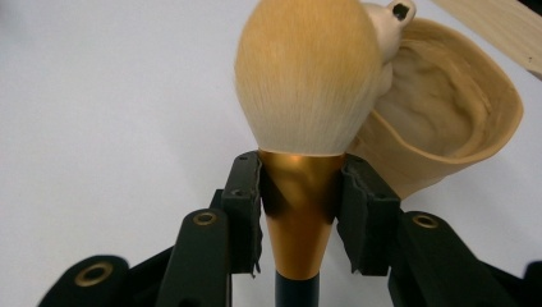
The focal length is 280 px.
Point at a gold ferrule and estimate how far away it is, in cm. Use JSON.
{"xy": [302, 182], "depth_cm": 8.3}
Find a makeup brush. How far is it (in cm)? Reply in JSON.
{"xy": [306, 67], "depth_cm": 6.5}
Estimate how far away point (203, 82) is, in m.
0.210
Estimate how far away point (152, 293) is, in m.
0.062
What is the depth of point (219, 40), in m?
0.228
